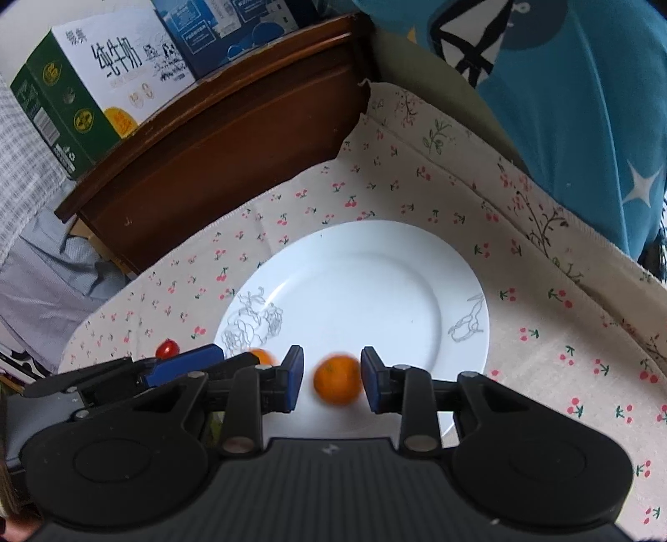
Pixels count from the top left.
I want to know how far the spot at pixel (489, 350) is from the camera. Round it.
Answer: 0.17 m
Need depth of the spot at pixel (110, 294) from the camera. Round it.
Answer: 0.59 m
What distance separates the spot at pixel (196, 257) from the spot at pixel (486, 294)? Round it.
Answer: 0.32 m
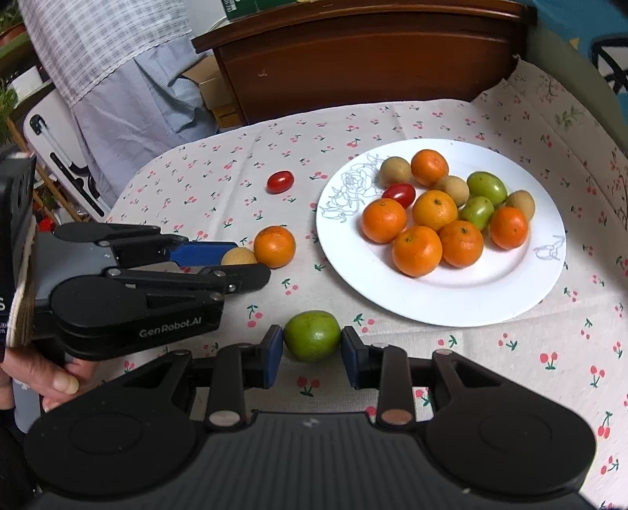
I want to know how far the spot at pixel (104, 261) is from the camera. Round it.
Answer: 0.14 m
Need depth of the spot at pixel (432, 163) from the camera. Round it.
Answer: 0.22 m
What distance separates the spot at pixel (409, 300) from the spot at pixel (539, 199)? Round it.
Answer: 0.16 m
